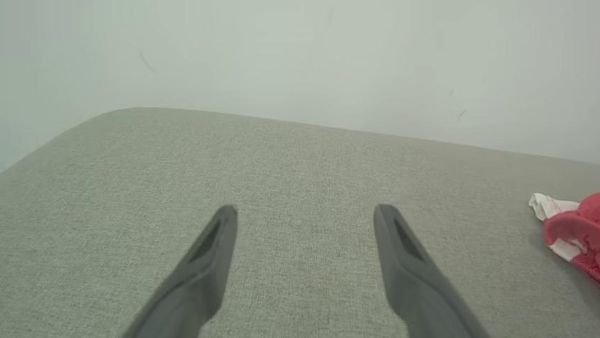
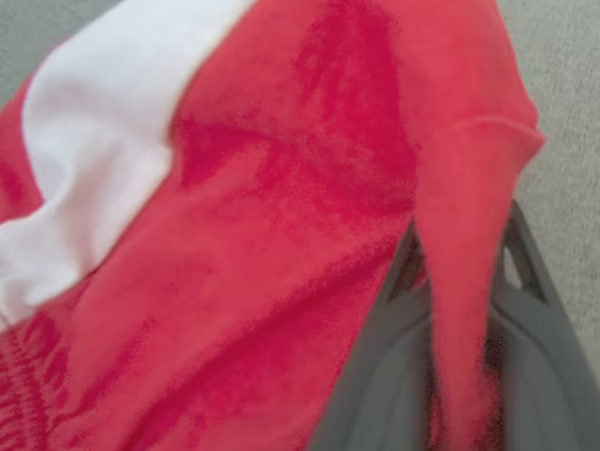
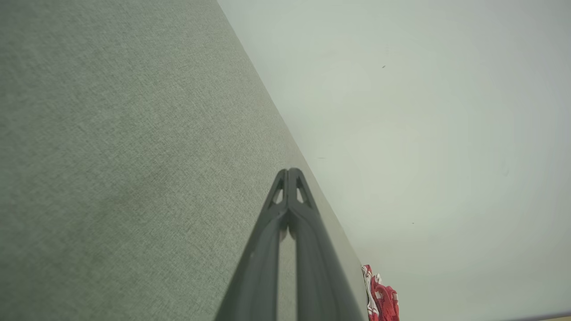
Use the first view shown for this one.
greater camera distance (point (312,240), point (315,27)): point (315,27)
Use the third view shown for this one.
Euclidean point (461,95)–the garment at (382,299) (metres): 0.61
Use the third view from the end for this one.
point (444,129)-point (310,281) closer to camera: point (310,281)
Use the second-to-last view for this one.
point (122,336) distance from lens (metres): 0.16
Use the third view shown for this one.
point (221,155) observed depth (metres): 0.25
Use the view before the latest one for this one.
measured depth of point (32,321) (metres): 0.18
